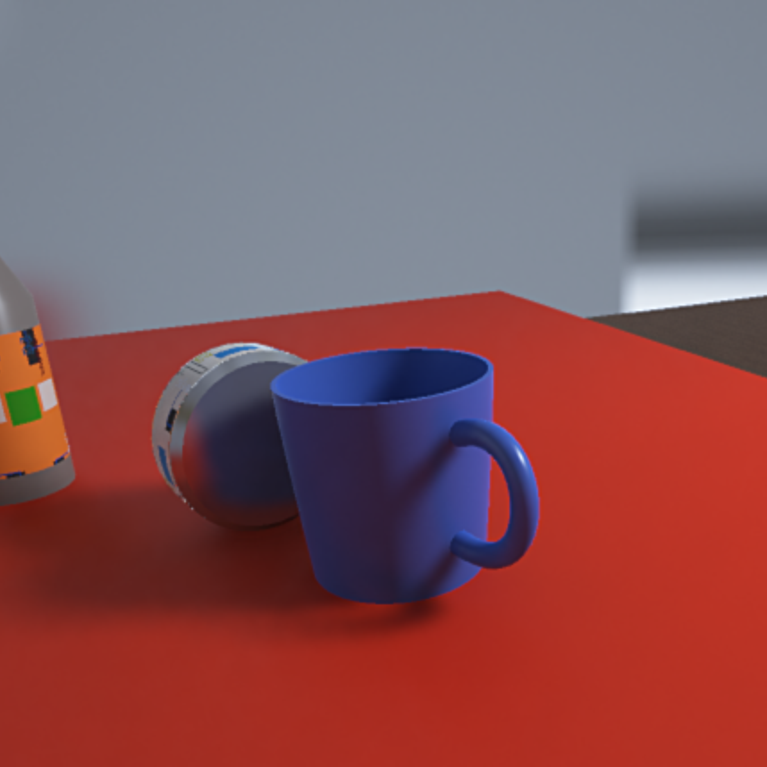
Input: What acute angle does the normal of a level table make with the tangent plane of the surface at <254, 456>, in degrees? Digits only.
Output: 0
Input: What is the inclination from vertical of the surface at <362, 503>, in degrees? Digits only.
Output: 5
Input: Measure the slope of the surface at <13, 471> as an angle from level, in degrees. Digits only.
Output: 89
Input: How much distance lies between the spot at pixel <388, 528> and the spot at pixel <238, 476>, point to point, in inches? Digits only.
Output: 4
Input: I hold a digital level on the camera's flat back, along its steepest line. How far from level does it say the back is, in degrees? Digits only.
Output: 75
